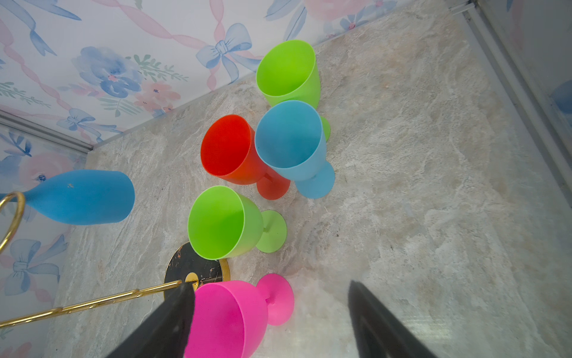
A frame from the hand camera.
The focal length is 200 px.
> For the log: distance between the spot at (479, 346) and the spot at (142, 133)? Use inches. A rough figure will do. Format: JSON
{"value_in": 33}
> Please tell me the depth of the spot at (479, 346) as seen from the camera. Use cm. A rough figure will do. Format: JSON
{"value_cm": 24}
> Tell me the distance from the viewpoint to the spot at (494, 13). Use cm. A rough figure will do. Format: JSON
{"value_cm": 35}
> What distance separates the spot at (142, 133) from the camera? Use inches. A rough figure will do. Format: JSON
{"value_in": 25}
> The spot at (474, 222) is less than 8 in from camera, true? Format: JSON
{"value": false}
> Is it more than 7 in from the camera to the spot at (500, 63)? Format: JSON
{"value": true}
